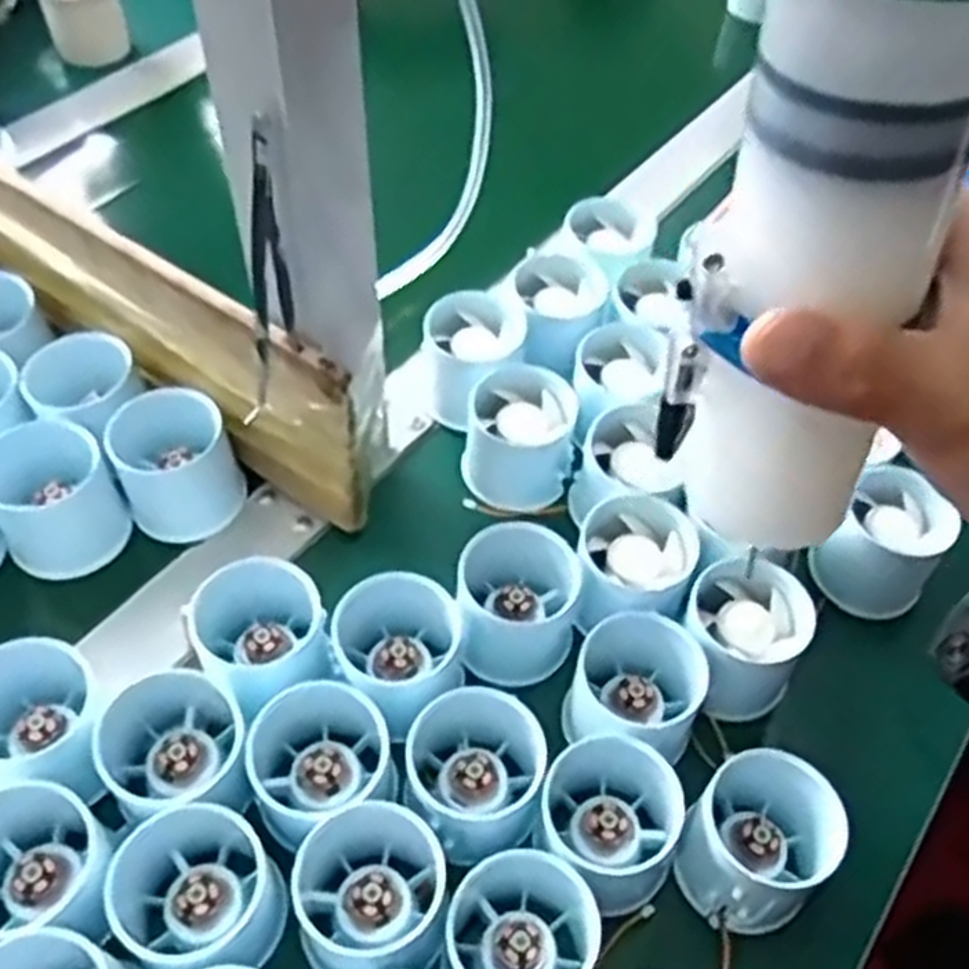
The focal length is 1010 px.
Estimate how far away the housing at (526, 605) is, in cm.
43.7
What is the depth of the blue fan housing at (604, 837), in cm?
38.0
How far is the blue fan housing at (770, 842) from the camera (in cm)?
38.0
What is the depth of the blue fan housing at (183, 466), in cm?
47.4
